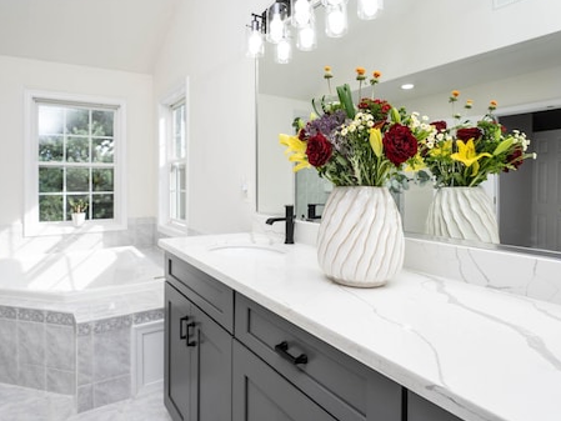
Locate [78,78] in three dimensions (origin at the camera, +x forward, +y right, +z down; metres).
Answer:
(3.77, -1.94, -1.26)

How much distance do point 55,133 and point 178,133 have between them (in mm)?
1196

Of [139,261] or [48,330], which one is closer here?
[48,330]

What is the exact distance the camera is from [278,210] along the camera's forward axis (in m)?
2.06

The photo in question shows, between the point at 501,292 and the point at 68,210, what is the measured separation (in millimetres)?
3912

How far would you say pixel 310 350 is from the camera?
2.69 ft

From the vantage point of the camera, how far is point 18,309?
7.10ft

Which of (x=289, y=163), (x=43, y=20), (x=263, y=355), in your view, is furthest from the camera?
(x=43, y=20)

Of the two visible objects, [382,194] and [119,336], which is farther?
[119,336]

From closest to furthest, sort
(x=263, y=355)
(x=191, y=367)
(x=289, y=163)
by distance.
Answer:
1. (x=263, y=355)
2. (x=191, y=367)
3. (x=289, y=163)

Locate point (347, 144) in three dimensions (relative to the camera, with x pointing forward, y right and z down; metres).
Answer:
(1.08, 0.18, -0.18)

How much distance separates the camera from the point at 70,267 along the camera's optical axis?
334 cm

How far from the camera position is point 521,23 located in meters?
0.98

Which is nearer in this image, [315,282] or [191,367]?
[315,282]

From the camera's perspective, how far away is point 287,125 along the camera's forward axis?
194 cm

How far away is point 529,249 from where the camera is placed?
979 mm

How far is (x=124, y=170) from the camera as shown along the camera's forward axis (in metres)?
3.99

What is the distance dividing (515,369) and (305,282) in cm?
59

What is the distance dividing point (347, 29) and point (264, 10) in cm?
80

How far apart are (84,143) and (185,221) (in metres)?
1.40

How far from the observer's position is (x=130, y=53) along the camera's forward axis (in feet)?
12.4

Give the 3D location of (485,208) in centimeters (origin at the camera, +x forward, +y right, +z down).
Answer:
(109, 55, 0)

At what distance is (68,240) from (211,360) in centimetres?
304
